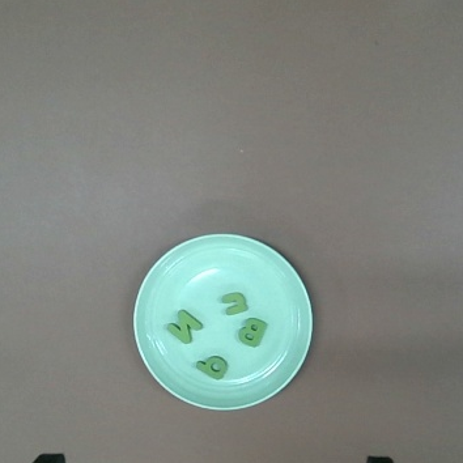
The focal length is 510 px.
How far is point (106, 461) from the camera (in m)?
0.617
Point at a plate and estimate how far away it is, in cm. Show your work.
Location: (217, 268)
Edge pixels: (132, 322), (313, 322)
Apparent span = 313 - 132 = 181 px
Physical span ≈ 20.3 cm
Distance from the camera = focal length × physical span / apparent span = 510 × 20.3 / 181 = 57.2 cm
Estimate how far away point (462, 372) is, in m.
0.591
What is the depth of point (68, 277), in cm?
59.2
